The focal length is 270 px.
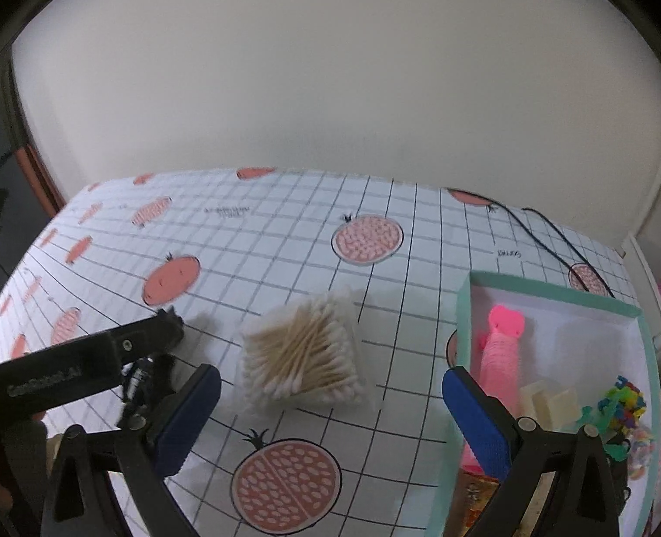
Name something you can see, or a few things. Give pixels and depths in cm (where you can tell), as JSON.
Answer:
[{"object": "thin black cable", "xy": [565, 240]}, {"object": "single open teal box", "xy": [466, 321], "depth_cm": 15.5}, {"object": "counter", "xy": [281, 225], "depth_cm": 27.0}]

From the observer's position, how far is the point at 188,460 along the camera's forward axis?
125 mm

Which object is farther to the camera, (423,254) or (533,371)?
(423,254)

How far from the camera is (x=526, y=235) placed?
9.42 inches

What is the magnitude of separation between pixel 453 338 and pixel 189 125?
0.539 m

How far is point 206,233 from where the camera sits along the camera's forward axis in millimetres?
275

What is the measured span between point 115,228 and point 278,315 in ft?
1.183

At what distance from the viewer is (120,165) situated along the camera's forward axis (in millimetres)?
539

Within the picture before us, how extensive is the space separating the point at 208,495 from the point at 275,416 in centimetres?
7.6

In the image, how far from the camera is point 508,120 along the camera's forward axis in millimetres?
258

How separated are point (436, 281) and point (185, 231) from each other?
0.907 ft

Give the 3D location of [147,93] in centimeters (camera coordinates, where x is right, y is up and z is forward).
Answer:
(-36.9, 37.0, 36.2)

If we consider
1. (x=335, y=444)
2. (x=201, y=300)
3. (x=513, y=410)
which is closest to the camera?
(x=513, y=410)

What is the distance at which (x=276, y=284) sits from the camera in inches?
8.60

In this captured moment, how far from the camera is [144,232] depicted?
297 millimetres

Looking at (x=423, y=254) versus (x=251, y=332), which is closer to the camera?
(x=251, y=332)

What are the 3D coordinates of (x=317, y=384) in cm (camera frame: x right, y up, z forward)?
(-0.8, -6.6, 14.2)

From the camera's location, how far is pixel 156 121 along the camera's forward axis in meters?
0.413
